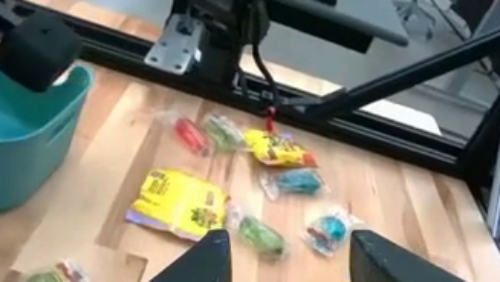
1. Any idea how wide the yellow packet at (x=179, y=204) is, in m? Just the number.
0.076
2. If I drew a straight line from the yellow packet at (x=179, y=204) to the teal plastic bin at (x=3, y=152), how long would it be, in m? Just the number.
0.154
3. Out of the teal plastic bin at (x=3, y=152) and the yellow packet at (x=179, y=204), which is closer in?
teal plastic bin
